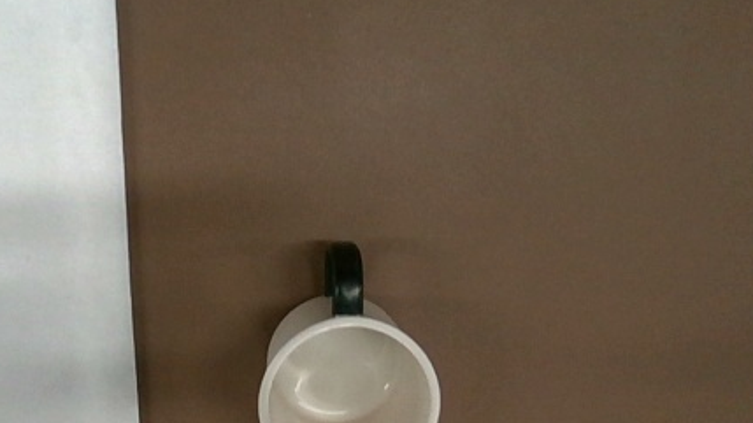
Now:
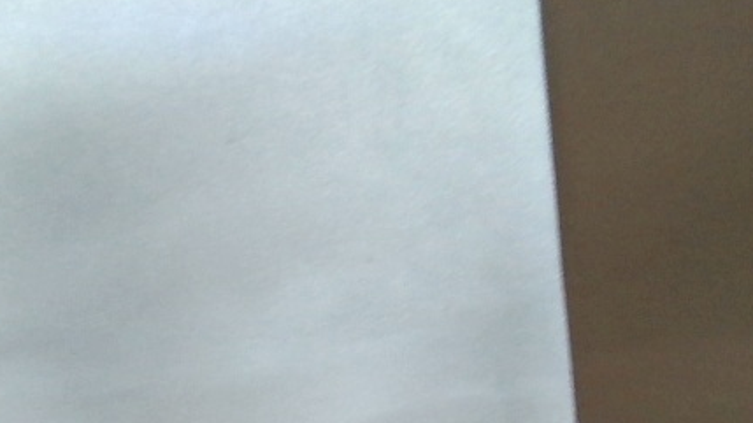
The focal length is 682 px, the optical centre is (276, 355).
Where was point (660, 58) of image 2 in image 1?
[203, 174]
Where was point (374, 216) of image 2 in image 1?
[54, 223]
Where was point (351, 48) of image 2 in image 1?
[50, 132]
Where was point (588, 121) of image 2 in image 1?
[168, 198]
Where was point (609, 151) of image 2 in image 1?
[179, 216]
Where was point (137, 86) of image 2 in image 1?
out of view
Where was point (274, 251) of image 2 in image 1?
out of view
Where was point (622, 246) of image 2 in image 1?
[185, 269]
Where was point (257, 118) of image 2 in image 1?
out of view
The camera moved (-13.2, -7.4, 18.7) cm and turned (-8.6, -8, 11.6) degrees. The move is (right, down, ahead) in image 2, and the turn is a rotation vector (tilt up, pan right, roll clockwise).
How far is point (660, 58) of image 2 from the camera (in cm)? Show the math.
Same point in image 1: (203, 174)
Lens distortion: small
With the camera's turn undone = (203, 174) rotated by (8.6, 8, -11.6) degrees = (250, 72)
Shift in x = 250 - 660 = -410 px
Pixels from centre = 250 - 276 = -26 px
Depth = (focal length * move right - pixels from centre * move ahead) / shift = (682 * (-13.2) - (-26) * 18.7) / (-410) = (-9002.4 - (-486.2)) / (-410) = -8516.2 / (-410) = 20.8 cm
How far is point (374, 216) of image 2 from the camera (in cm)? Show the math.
Same point in image 1: (54, 223)
Lens distortion: small
With the camera's turn undone = (54, 223) rotated by (8.6, 8, -11.6) degrees = (117, 159)
Shift in x = 117 - 374 = -257 px
Pixels from centre = 117 - 276 = -159 px
Depth = (focal length * move right - pixels from centre * move ahead) / shift = (682 * (-13.2) - (-159) * 18.7) / (-257) = (-9002.4 - (-2973.3)) / (-257) = -6029.1 / (-257) = 23.5 cm
